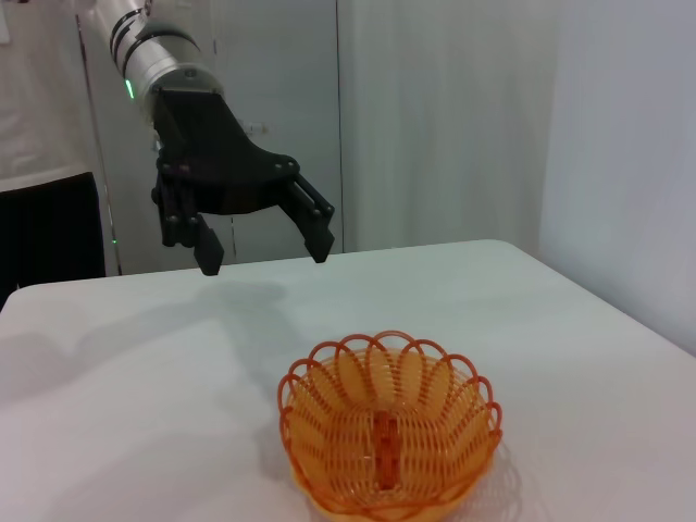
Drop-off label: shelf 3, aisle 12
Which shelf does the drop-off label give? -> The drop-off label gives shelf 3.
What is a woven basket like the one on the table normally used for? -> Holding small items
Which has the larger distance to the camera, the yellow basket at 387,435 or the spot at 295,35? -> The spot at 295,35
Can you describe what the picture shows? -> A black gripper on a robot arm is above a white table, where an orange basket with a small reddish object inside it sits near the front.
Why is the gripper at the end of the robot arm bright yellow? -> The gripper is not yellow; it is black.
